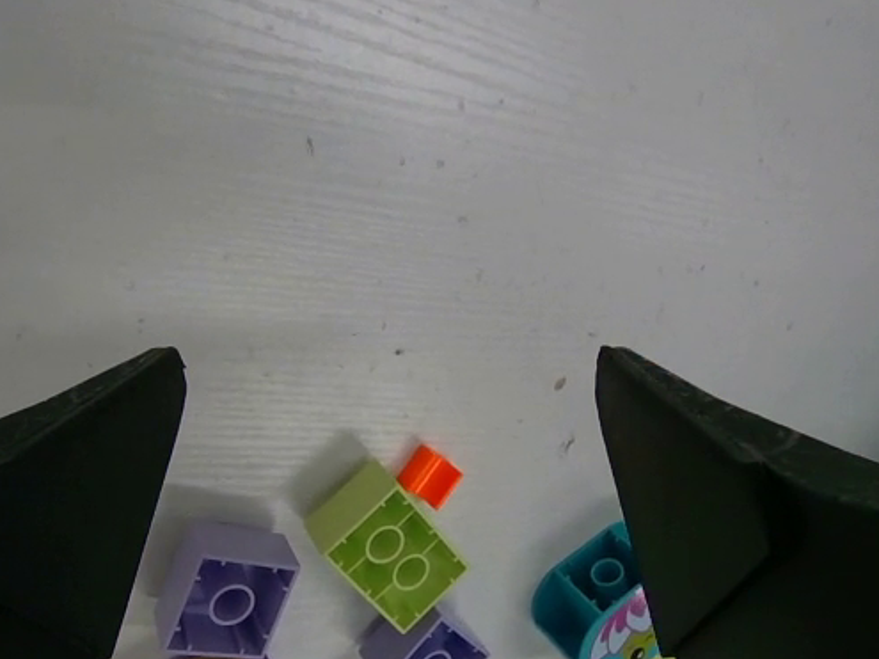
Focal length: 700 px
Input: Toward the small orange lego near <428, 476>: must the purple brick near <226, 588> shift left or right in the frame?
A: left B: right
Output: B
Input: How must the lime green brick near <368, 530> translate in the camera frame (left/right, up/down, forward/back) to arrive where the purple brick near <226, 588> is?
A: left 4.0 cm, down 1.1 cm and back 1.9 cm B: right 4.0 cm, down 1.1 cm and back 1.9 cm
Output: A
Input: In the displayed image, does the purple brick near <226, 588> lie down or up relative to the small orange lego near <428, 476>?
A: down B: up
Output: A
